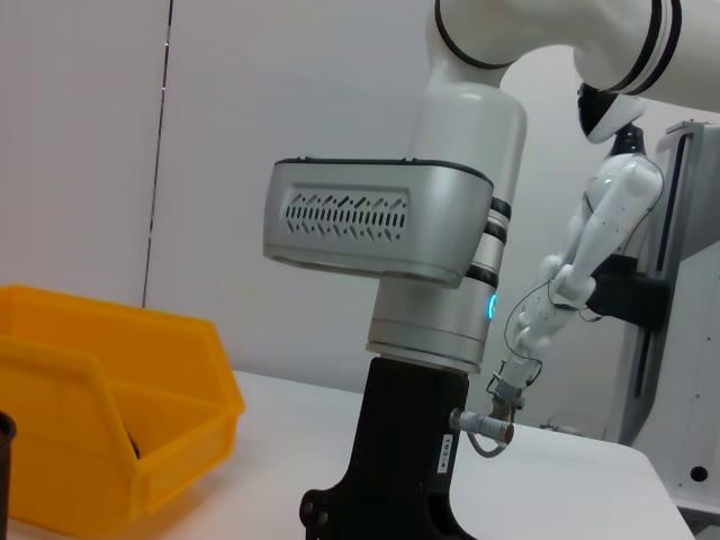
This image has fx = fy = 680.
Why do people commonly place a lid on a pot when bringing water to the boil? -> A lid traps heat and steam, so the water boils sooner.
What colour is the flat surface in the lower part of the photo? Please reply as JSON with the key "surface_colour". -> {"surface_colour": "white"}
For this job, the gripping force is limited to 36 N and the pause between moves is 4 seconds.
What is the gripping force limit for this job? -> 36 N
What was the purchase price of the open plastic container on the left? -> The photo does not show what the container cost, so I cannot tell.
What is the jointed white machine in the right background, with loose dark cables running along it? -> A robotic arm
What's the depth of the point at x=354, y=43 in this frame in centimeters? Number only. -> 79
Which is closer: the point at x=356, y=389, the yellow bin at x=102, y=417? -> yellow bin at x=102, y=417
